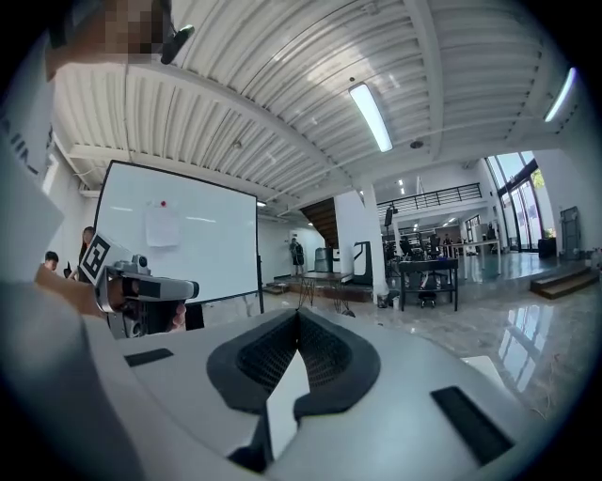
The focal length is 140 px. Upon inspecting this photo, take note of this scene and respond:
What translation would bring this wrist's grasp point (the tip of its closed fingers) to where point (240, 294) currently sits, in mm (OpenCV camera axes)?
(-470, 417, 978)

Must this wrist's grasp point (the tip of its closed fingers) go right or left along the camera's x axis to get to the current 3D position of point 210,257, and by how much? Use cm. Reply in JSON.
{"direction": "left", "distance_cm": 63.5}

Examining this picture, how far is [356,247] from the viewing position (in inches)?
138.77

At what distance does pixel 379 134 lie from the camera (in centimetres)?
146.3

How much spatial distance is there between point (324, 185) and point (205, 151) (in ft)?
9.34

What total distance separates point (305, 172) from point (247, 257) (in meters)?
2.50

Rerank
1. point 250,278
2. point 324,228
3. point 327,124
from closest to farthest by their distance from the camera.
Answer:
point 250,278 < point 327,124 < point 324,228

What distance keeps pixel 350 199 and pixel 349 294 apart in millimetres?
2918

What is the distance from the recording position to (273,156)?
2389 mm

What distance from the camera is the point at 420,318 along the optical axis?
1639 millimetres

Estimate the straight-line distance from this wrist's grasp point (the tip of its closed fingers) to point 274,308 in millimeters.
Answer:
3360

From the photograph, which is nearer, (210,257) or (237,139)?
(210,257)

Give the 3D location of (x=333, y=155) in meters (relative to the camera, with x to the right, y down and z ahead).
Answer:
(0.669, -1.556, 2.415)

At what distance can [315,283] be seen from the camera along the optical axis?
4.01 metres

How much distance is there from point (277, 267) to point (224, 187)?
461.7 centimetres

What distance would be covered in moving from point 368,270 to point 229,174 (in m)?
3.85

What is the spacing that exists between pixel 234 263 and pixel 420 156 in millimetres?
3685

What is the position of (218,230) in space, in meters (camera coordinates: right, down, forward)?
(-0.615, -0.057, 1.021)

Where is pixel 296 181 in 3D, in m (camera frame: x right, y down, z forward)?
(-0.028, -1.398, 3.389)

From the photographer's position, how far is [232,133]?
5.673ft

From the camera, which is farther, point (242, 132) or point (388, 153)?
point (388, 153)

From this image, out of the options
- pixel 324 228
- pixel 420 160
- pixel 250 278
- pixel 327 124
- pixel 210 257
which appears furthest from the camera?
pixel 324 228

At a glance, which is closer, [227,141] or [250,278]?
[250,278]

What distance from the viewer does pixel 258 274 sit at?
125.0 centimetres

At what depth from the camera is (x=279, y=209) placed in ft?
15.63

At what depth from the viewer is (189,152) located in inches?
73.97

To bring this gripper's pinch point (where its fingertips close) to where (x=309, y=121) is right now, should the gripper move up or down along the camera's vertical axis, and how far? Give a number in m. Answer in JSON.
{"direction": "up", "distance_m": 1.677}
